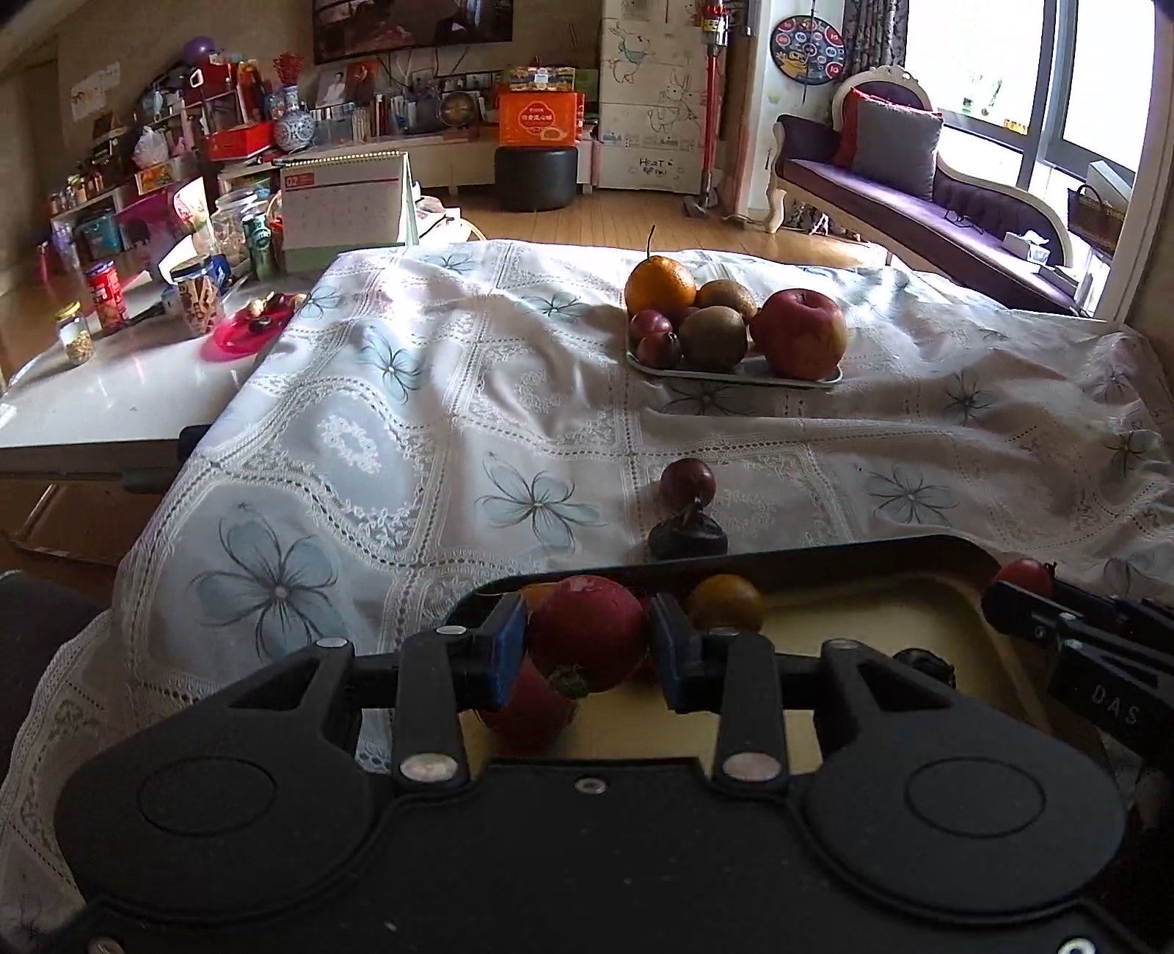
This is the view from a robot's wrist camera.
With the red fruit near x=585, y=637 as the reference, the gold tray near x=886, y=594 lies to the right in the picture.
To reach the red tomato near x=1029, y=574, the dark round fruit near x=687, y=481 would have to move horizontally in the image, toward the right.
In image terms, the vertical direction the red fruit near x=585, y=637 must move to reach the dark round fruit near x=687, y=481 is up.
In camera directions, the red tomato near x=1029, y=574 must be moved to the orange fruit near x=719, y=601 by 5.3 in to the left, 0.6 in down and 2.5 in forward.
